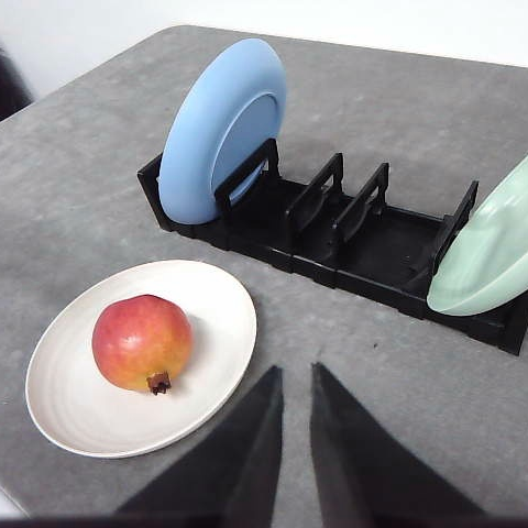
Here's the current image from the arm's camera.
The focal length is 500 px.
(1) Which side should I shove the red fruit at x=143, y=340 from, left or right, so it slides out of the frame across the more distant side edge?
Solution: Left
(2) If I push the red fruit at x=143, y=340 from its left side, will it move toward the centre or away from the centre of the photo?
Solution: Toward the centre
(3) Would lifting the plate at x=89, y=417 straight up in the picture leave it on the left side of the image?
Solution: Yes
